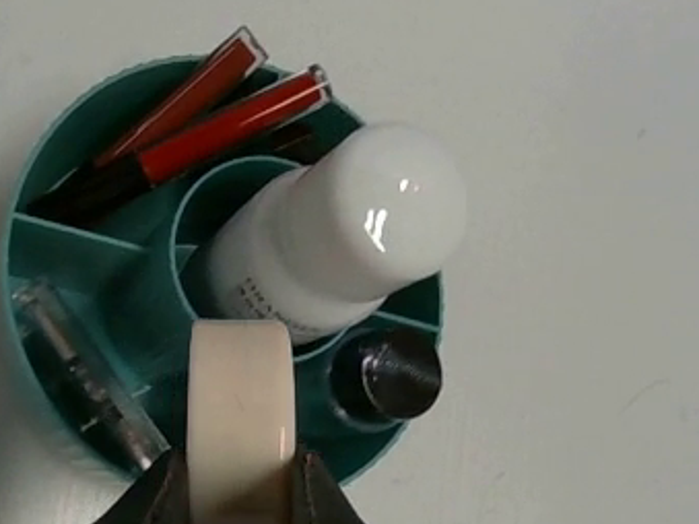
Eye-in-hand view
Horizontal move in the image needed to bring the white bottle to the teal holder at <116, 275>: left.
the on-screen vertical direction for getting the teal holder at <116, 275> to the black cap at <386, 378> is down
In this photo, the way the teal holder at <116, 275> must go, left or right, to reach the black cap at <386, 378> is right.
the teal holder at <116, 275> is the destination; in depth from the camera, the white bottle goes farther
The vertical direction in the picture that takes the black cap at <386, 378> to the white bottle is up.
